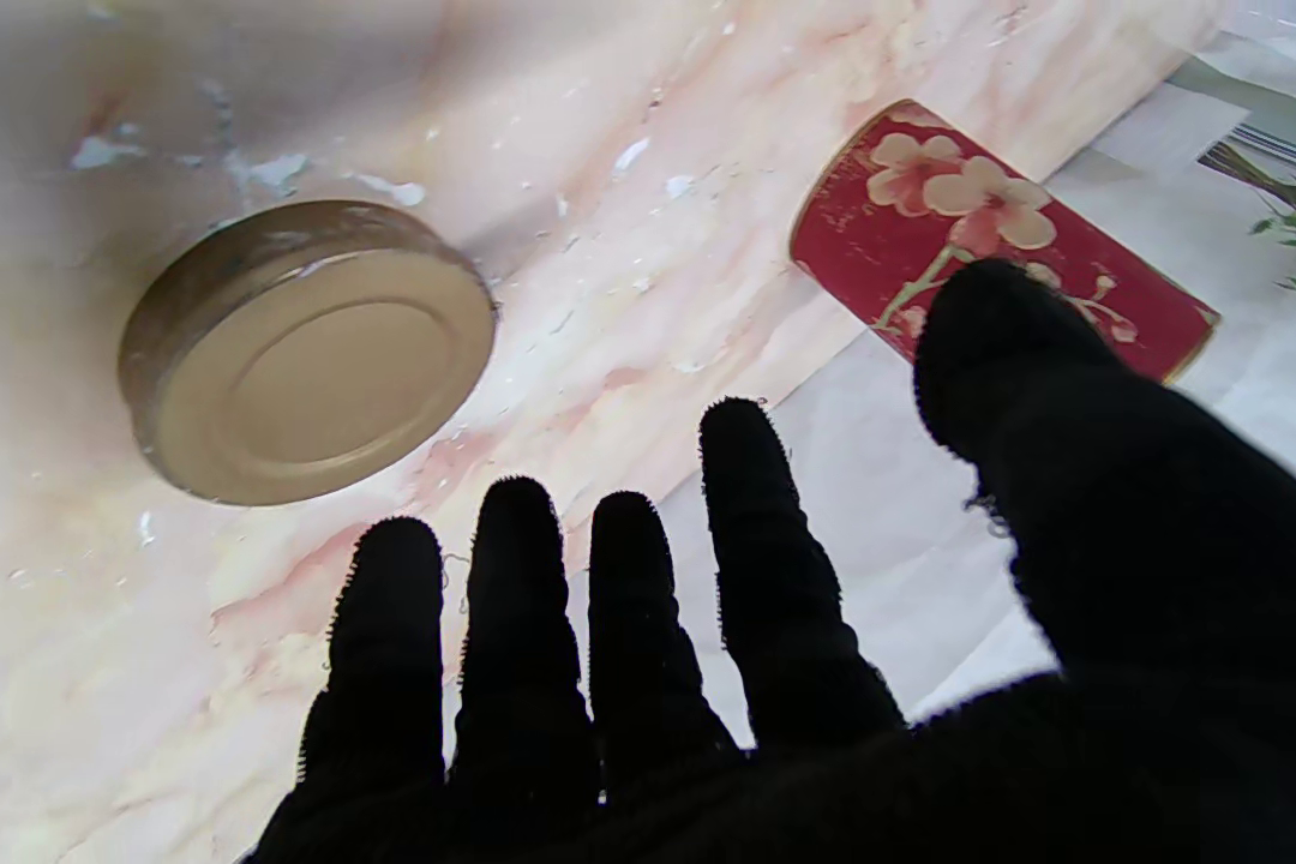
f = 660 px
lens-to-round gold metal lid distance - 15cm
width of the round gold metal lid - 8cm
